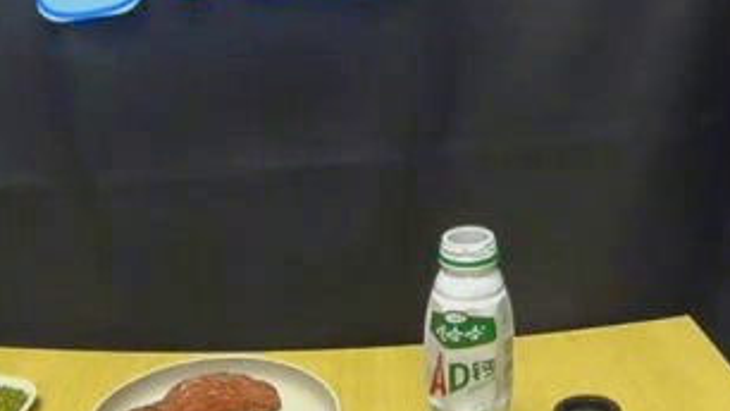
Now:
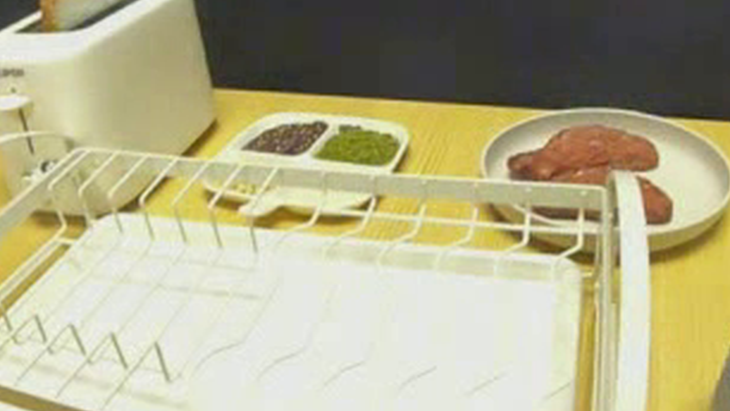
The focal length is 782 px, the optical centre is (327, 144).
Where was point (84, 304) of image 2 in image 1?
out of view
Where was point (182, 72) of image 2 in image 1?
out of view
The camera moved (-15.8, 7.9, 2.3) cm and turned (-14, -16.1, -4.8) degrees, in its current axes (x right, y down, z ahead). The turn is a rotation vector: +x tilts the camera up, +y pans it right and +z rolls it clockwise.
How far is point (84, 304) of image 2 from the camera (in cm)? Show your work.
Match in image 1: out of view, so can't triangulate
Depth ≈ 50.1 cm
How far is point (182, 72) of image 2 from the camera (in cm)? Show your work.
Match in image 1: out of view, so can't triangulate
Depth ≈ 71.0 cm
